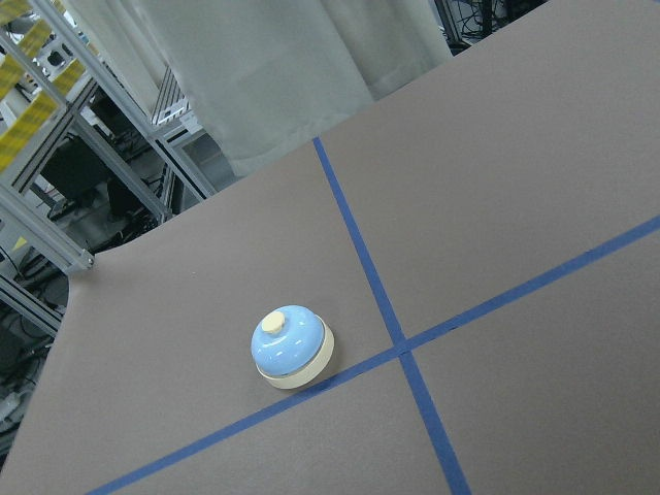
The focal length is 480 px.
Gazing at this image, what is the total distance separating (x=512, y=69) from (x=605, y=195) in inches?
9.87

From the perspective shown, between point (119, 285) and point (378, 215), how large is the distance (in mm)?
330

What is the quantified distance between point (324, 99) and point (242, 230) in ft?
1.124

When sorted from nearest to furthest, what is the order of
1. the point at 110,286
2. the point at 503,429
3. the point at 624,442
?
the point at 624,442 → the point at 503,429 → the point at 110,286

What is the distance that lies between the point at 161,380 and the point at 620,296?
0.358m

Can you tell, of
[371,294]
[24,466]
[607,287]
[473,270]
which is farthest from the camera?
[24,466]

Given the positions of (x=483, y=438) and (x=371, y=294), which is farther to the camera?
(x=371, y=294)

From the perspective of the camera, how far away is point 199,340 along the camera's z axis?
1.423 feet

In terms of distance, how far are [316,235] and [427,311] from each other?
165 mm

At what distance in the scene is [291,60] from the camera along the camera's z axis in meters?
0.752

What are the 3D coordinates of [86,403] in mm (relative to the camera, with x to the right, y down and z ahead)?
(-223, 141, 437)

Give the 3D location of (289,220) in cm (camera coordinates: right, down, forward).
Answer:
(-4.4, -3.2, 51.7)

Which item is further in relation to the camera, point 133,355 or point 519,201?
point 133,355

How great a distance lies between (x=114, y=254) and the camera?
25.27 inches

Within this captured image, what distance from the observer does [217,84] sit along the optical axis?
75.8 cm

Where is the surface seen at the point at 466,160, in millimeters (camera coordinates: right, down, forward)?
(130, -85, 456)

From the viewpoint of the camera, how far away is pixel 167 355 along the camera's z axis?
43.8 centimetres

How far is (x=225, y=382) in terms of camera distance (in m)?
0.382

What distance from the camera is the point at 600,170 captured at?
373mm

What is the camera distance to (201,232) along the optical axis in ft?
1.904

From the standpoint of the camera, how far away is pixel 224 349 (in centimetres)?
41.2

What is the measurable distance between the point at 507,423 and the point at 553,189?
0.659 ft

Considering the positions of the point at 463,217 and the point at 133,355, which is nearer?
the point at 463,217
